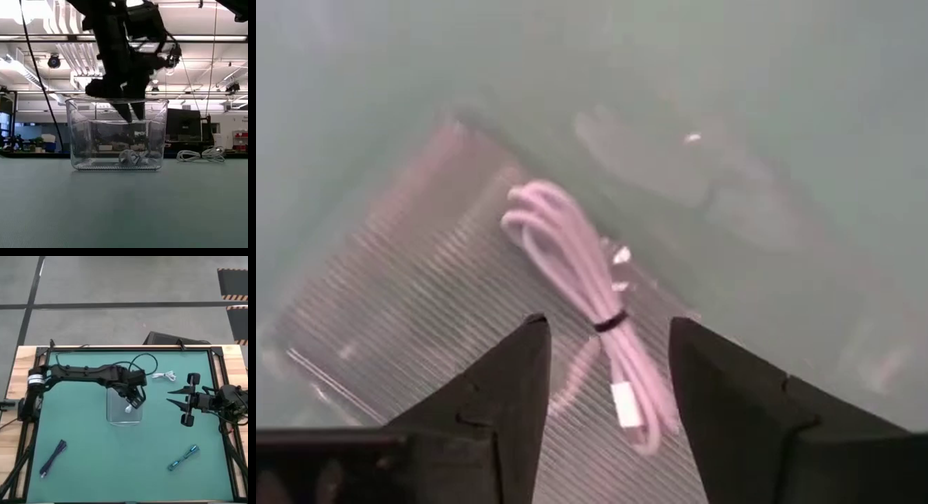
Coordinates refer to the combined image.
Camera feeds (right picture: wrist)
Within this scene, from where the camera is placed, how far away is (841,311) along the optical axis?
20.3 centimetres

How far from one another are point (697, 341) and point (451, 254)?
0.12 meters

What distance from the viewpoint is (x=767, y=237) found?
0.641 ft

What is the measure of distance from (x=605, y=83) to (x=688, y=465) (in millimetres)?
163

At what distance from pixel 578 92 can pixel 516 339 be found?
0.12m

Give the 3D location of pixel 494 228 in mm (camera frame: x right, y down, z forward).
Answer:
(-38, -10, 175)

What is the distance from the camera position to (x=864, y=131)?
199mm

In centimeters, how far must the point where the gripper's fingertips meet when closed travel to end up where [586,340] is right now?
7.5

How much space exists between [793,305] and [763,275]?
1.9 cm

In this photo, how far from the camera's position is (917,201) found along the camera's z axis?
20.5 centimetres

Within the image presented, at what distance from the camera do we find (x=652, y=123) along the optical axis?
0.608ft

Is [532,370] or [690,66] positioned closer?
[532,370]

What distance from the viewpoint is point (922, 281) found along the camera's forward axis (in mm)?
208

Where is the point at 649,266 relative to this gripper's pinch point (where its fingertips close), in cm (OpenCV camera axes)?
(1.9, -1.4, 7.8)

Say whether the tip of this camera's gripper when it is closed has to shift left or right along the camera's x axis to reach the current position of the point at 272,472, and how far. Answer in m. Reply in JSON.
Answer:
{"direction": "left", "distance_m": 0.029}

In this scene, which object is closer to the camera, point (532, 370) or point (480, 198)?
point (532, 370)

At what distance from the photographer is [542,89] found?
7.01 inches

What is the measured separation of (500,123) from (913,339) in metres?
0.20

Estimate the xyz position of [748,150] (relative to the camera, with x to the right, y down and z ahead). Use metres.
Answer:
(0.065, -0.042, 0.192)

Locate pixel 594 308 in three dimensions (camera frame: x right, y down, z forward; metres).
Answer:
(0.001, 0.021, 0.166)

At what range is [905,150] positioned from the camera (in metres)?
0.20

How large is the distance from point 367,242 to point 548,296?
0.07 metres

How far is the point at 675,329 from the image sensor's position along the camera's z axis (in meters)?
0.10

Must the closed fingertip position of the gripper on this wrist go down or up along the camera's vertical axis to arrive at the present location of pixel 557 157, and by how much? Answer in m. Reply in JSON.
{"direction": "up", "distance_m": 0.058}
